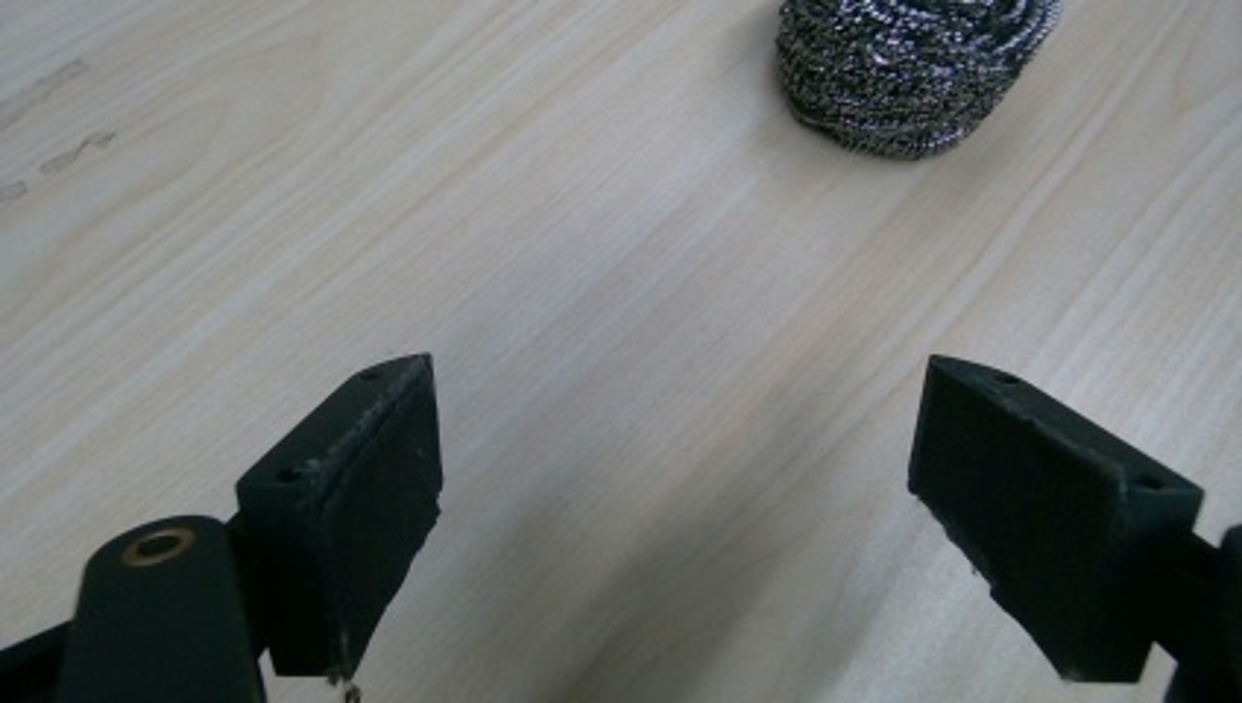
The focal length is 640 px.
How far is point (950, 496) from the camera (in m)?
0.089
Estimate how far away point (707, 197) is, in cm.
15.9
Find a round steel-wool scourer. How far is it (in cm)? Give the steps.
Pixel: (897, 65)
Edge pixels: (783, 79), (1014, 79)
Apparent span = 1014 − 783 = 231 px
Physical span ≈ 5.1 cm
Distance from the camera = focal length × physical span ÷ apparent span = 640 × 5.1 ÷ 231 = 14.1 cm
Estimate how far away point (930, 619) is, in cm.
12.7
